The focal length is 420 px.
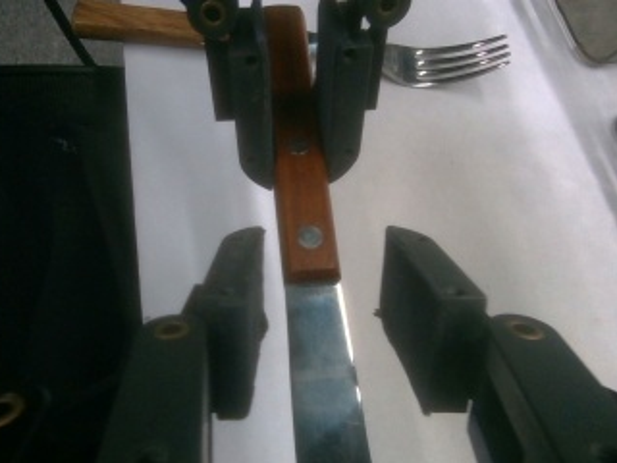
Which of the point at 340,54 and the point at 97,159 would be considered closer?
the point at 340,54

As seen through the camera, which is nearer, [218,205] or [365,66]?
[365,66]

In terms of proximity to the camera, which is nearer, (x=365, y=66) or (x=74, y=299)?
(x=365, y=66)

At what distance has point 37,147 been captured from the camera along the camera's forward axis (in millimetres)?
233

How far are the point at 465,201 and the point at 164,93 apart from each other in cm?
14.3

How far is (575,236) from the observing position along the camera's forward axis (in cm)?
19.8

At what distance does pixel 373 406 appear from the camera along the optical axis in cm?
15.8

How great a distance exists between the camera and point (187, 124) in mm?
180

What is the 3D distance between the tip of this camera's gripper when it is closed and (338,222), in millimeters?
67

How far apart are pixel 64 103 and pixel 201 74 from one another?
0.150 metres

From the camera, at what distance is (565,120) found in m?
0.219

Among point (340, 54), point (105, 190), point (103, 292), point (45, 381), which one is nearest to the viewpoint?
point (340, 54)

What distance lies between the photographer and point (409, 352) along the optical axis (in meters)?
0.083

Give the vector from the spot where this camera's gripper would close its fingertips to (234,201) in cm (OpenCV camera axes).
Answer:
(-3.4, -1.9, 6.0)

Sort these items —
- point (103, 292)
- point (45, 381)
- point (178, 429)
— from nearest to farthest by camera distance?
point (178, 429) → point (45, 381) → point (103, 292)

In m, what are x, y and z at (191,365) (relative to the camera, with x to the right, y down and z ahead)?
(-0.017, 0.019, 0.059)

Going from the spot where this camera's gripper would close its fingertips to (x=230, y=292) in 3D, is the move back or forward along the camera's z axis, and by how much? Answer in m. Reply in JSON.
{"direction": "back", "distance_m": 0.041}

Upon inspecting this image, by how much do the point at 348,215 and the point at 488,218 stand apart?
0.215 ft

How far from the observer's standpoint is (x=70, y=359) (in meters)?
0.161

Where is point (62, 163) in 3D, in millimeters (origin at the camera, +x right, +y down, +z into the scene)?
(-136, -38, 224)

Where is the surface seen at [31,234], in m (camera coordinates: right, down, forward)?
(-0.120, 0.001, 0.174)

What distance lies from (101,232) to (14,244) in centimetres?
3.5

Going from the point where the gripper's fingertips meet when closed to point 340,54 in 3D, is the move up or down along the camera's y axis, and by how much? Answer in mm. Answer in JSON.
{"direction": "up", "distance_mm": 45}

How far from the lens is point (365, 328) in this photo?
0.547 ft

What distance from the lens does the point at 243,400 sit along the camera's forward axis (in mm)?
75

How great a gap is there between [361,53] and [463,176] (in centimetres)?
12.3

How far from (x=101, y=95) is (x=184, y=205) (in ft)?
0.595
